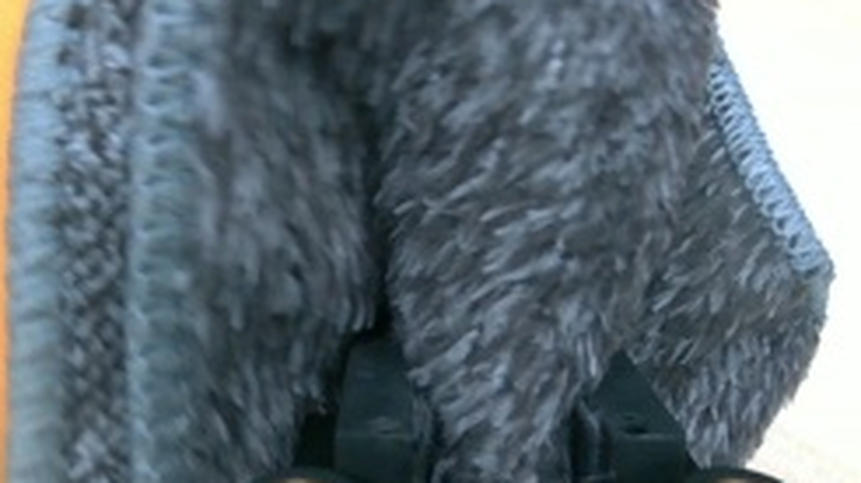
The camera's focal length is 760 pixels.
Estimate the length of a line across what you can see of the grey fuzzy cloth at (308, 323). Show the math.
Real size ≈ 10.1 cm
Edge pixels: (12, 323), (820, 323)
Apparent size = 820 - 12 = 808 px
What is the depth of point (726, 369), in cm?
10.0
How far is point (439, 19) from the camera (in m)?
0.074
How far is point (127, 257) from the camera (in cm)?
7.5
